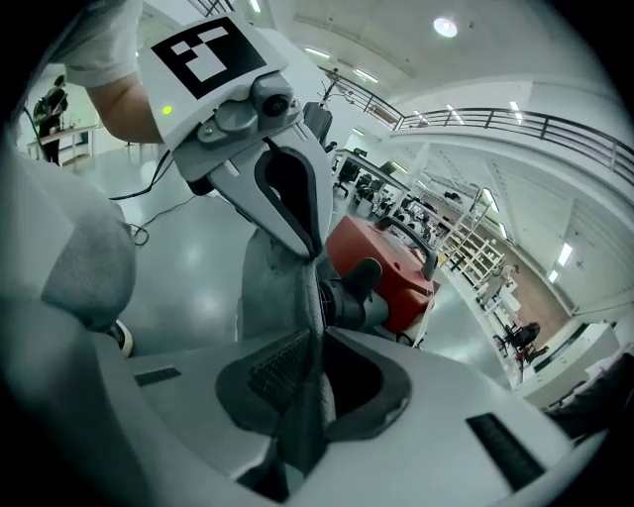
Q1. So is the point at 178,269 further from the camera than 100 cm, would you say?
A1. No

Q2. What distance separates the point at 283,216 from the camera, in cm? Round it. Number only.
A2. 11

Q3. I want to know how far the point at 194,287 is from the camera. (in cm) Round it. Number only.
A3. 43

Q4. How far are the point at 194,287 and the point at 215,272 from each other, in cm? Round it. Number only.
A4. 10

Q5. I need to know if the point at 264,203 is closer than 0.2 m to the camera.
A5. Yes

